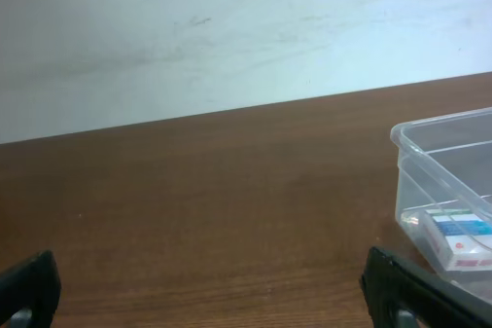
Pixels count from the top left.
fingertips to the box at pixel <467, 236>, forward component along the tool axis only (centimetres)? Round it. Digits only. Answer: 11
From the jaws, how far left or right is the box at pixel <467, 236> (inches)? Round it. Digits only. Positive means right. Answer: +8
